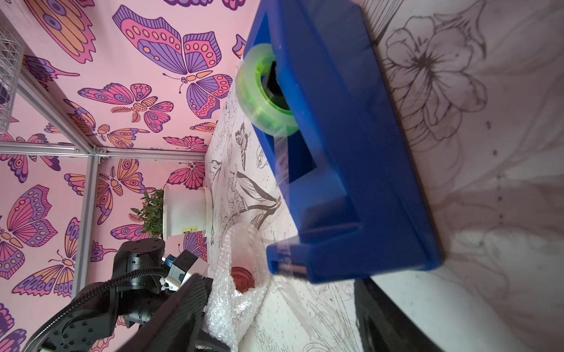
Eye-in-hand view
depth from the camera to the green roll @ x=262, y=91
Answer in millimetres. 98 millimetres.
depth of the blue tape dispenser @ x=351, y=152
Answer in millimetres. 87 millimetres.
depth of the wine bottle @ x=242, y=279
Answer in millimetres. 254 millimetres.
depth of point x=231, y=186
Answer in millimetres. 440 millimetres.
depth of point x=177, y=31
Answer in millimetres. 360 millimetres.
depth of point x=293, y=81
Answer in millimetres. 88 millimetres.
